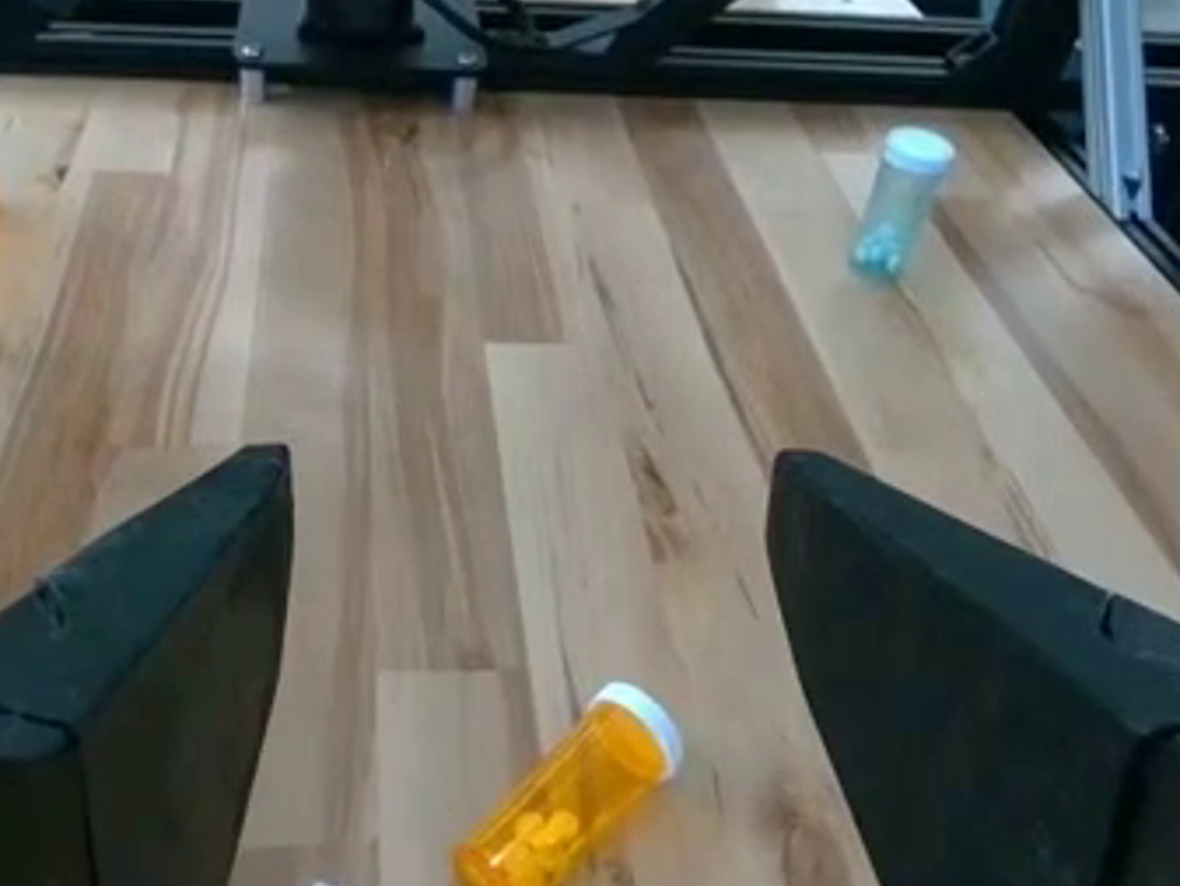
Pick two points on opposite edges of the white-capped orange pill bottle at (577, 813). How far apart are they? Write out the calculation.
Physical span ≈ 2.3 cm
Edge pixels: (535, 771), (602, 838)
Apparent span = √((602 − 535)² + (838 − 771)²) = 95 px
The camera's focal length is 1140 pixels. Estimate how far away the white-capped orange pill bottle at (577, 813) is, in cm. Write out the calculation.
Depth = focal length × physical span / apparent span = 1140 × 2.3 / 95 = 27.6 cm
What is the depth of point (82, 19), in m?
0.601
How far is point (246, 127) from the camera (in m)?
0.551
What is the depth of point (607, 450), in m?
0.399
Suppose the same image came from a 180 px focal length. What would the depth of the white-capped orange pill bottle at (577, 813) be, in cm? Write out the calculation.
Depth = focal length × physical span / apparent span = 180 × 2.3 / 95 = 4.4 cm
